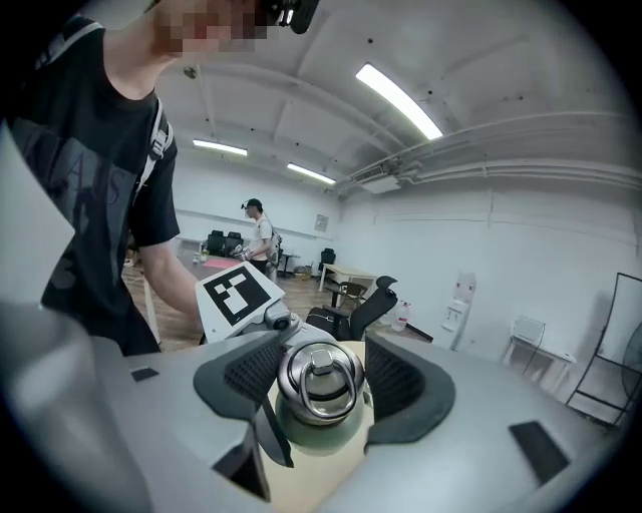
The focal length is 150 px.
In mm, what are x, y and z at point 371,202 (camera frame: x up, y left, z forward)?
(1517, -1338, 3919)

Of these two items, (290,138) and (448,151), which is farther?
(290,138)

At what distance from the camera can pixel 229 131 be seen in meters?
2.663

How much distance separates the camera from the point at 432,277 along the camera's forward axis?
2277 mm

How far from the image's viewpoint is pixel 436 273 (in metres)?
2.224

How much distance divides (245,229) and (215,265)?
2954mm

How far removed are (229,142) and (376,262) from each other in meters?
4.877

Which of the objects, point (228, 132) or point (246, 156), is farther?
point (246, 156)

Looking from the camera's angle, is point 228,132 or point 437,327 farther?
point 228,132

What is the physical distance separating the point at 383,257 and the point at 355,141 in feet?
8.357

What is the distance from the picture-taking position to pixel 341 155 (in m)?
3.162

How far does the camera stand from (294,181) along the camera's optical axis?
4442mm

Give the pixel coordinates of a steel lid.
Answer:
(319, 379)

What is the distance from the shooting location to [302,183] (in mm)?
4547

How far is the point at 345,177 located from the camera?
3.446 metres

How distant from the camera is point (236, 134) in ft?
9.113

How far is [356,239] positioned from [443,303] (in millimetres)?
2752

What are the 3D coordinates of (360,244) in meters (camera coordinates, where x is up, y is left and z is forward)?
(0.364, -1.041, 4.099)
